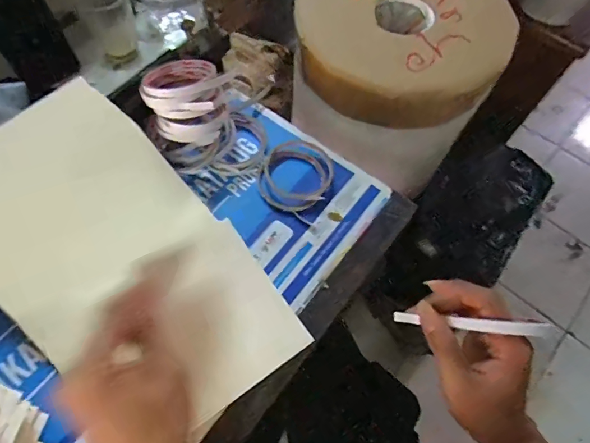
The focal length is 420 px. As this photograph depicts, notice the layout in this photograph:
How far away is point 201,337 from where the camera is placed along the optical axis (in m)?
0.44

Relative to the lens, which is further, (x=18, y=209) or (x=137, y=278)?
(x=18, y=209)

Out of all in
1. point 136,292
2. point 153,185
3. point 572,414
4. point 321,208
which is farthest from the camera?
point 572,414

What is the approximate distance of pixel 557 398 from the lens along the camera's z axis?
4.461 ft

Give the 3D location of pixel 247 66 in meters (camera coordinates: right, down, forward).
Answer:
(-0.124, -0.396, 1.062)

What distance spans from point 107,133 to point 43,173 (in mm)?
75

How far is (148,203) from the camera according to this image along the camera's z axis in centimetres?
44.8

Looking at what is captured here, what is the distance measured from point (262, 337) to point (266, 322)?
0.053 feet

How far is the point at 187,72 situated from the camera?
19.75 inches

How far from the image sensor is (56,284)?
0.40 m

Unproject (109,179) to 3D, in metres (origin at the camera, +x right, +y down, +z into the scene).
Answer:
(-0.198, -0.044, 0.435)

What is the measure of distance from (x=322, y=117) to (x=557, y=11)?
1.391ft

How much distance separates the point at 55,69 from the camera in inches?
21.84

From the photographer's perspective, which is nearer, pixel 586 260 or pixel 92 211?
pixel 92 211

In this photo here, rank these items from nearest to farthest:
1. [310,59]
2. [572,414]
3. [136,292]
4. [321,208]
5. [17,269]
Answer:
[136,292], [17,269], [321,208], [310,59], [572,414]

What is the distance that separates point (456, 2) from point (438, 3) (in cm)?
2.5

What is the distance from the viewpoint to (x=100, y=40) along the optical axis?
0.57 meters

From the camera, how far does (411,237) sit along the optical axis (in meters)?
0.81

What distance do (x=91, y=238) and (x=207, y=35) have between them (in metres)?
0.30

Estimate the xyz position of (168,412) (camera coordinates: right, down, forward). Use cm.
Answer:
(-7.6, 11.4, 24.8)

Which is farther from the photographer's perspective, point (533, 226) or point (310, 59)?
point (533, 226)

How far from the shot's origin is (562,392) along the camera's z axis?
134.9 centimetres

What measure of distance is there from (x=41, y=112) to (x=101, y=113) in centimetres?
5.8
